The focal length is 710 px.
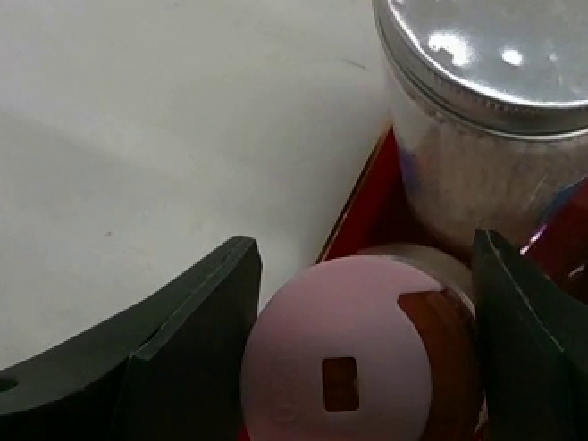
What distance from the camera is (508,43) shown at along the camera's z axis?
110 millimetres

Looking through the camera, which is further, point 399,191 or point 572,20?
point 399,191

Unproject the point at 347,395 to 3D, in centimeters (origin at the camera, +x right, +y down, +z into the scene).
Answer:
(0.9, 2.8, 11.6)

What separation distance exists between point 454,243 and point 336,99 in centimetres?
7.8

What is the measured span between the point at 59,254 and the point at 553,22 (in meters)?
0.221

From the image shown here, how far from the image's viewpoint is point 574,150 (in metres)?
0.127

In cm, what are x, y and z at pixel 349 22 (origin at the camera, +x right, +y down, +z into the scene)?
(2.3, -8.1, 28.3)

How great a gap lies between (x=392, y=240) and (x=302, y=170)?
0.044m

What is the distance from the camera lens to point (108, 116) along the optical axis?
0.292 m

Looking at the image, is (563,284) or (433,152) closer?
(433,152)

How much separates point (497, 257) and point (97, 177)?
0.659 ft

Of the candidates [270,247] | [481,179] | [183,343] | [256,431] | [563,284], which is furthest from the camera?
[270,247]

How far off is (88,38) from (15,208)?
7.5 cm

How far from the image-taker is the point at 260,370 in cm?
12.2

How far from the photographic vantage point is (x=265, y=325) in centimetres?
12.3

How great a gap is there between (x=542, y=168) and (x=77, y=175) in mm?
202

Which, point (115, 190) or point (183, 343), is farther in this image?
point (115, 190)

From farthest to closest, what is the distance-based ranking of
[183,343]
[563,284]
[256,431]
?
[563,284] > [256,431] > [183,343]

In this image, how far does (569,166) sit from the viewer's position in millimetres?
139

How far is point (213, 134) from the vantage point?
28.2 cm

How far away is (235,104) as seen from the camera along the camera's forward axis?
0.929 ft

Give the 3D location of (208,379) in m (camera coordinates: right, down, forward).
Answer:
(-0.013, 0.024, 0.113)

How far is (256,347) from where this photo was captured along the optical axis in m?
0.123
